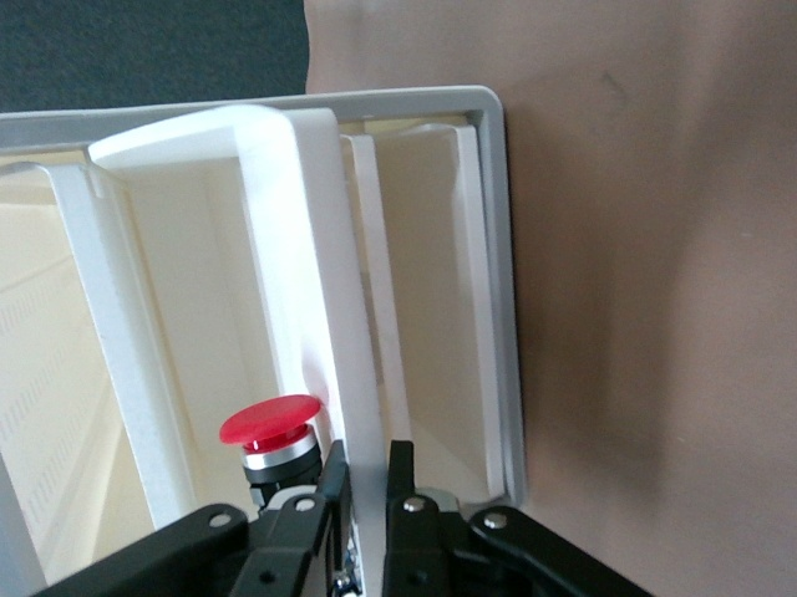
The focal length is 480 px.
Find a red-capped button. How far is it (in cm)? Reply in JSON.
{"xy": [267, 425], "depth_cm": 16.2}
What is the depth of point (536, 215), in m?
0.274
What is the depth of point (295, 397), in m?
0.179
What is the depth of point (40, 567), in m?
0.225
